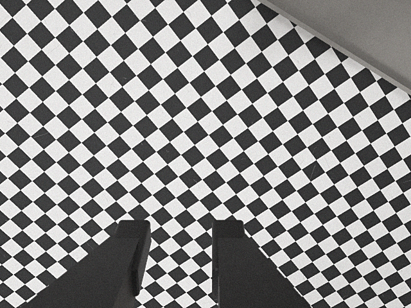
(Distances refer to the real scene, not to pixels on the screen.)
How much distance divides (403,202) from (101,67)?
203 mm

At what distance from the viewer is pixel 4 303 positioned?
304 millimetres

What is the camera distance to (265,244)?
28.3 centimetres

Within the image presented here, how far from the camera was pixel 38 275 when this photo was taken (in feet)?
0.964

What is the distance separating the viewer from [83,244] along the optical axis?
284mm

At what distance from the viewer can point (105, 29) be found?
229 millimetres

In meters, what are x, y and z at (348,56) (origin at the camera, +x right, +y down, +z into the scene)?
(0.075, -0.052, 0.223)

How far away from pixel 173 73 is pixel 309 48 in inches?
3.01

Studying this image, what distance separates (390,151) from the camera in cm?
25.5

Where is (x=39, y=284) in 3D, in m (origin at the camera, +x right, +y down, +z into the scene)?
(-0.116, 0.092, 0.297)

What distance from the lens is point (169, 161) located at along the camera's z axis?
0.259 metres

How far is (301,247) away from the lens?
0.283m

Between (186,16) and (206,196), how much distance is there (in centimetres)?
11.0

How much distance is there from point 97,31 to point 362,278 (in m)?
0.235

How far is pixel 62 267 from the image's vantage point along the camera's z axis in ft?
0.955

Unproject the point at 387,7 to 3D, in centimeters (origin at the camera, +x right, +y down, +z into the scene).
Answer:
(9.5, -7.7, 22.0)
